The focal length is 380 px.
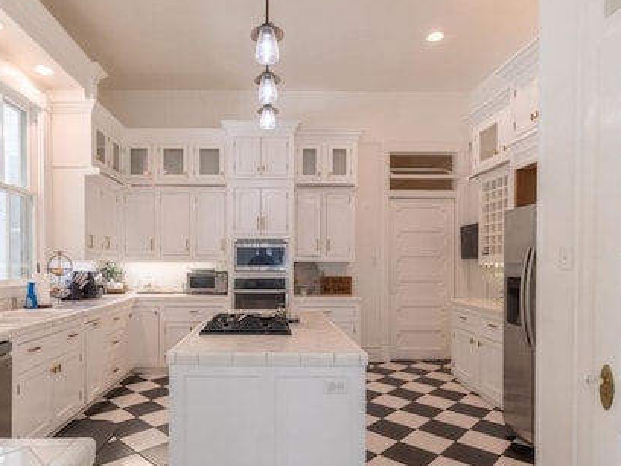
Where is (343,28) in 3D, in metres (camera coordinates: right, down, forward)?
(0.26, -1.87, 3.82)

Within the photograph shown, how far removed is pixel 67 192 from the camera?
3.65 metres

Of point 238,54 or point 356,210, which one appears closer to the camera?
point 238,54

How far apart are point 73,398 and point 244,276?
2130 millimetres

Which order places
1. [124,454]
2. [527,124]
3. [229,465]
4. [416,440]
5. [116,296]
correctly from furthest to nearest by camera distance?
1. [116,296]
2. [527,124]
3. [416,440]
4. [124,454]
5. [229,465]

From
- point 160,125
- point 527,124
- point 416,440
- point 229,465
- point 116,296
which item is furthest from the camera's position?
point 160,125

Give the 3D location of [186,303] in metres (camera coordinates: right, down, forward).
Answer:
(-1.45, 0.82, 4.23)

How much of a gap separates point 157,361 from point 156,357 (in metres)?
0.05

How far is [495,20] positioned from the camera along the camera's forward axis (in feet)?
12.9

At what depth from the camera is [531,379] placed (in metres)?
2.73

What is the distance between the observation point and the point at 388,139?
5.37 meters

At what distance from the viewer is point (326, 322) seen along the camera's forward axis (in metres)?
2.57

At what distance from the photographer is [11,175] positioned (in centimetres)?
320

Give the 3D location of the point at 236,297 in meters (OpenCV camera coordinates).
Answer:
(-0.89, 0.77, 4.40)

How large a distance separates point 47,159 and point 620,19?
4.18 m

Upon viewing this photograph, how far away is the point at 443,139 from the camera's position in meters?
5.44

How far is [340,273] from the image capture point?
5145 millimetres

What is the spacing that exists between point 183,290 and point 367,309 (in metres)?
2.43

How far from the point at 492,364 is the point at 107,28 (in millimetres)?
4689

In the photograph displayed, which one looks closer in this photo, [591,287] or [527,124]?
[591,287]

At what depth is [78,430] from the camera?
2.65 m

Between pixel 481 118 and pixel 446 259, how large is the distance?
177 cm
